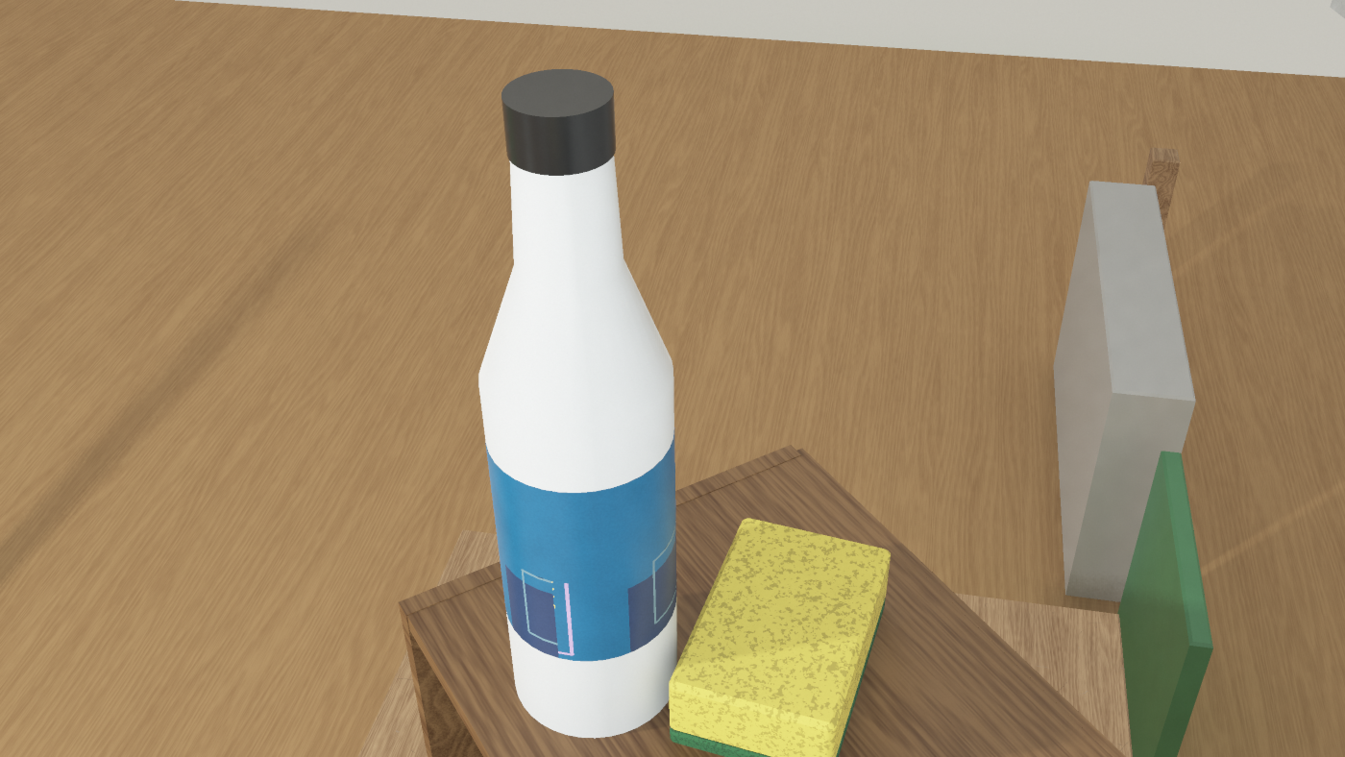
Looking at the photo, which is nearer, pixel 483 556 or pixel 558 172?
pixel 558 172

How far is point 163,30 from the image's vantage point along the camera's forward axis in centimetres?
456.6

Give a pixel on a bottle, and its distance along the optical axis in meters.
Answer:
[579,427], 0.392 meters

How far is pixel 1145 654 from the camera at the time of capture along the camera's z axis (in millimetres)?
2067

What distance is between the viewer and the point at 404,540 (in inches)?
100.88

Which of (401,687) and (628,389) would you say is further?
(401,687)

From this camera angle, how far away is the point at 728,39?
444.8 cm

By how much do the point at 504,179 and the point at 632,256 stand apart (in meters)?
0.54

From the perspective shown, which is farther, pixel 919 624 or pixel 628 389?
pixel 919 624

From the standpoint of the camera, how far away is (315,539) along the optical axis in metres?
2.57

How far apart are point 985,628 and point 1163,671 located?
156.5 cm

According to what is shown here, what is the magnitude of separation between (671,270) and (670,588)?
9.447ft

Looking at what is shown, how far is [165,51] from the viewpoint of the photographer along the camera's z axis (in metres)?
4.42

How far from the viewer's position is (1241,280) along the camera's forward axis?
3.25m

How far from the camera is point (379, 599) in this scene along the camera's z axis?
8.002 ft

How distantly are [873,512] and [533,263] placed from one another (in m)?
2.29

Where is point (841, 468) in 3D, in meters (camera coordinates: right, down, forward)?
(0.339, 0.180, 2.716)

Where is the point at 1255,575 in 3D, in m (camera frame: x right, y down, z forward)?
(1.062, 0.360, 2.463)
